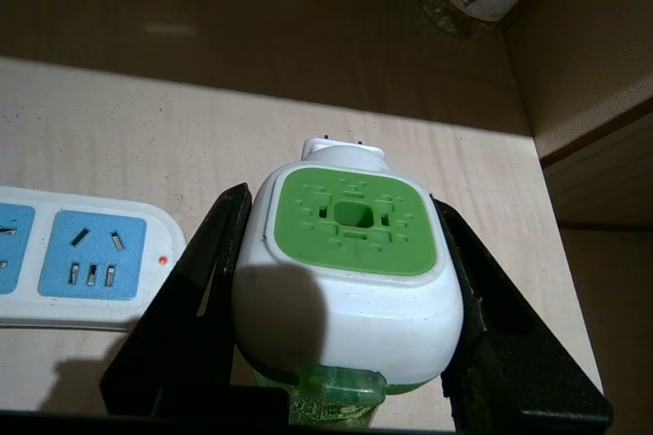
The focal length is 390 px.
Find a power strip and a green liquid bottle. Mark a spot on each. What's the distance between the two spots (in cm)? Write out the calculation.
Power strip: at (32, 260), depth: about 15.2 cm
Green liquid bottle: at (329, 396), depth: about 7.2 cm
Gap in the image plane: about 11.1 cm
Depth gap = 15.2 - 7.2 = 8.0 cm
Distance = sqrt(gap in the image plane^2 + depth gap^2) = sqrt(11.1^2 + 8.0^2) = 13.7 cm
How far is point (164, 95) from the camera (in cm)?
22.5
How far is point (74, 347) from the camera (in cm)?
17.0
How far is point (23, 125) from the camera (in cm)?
19.6
